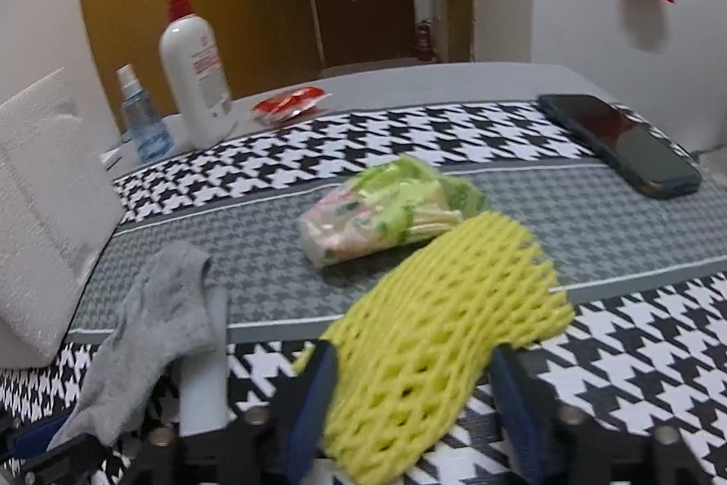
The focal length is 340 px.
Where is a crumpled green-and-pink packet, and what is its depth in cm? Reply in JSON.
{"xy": [380, 211], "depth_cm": 15.2}
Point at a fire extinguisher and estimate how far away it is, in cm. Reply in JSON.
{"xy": [424, 40], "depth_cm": 299.9}
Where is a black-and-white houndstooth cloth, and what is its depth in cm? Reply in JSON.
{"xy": [693, 356], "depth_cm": 11.4}
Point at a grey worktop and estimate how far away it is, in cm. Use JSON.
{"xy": [413, 76], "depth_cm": 38.2}
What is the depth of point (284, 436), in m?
0.071
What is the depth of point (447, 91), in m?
0.336
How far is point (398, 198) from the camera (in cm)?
15.7
